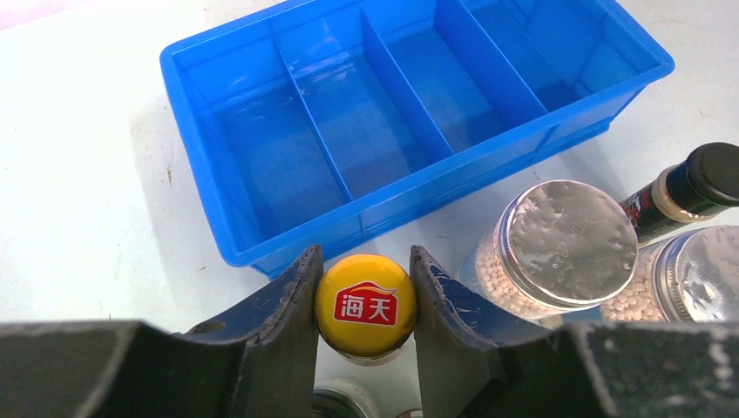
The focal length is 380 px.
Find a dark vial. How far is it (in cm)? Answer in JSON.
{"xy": [694, 191], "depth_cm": 22.0}
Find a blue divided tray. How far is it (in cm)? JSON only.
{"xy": [362, 106], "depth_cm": 36.4}
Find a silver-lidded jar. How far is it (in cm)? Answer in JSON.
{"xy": [550, 265], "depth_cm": 15.8}
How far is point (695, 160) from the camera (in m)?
0.220
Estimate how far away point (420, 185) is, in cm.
24.5
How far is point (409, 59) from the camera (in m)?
0.382
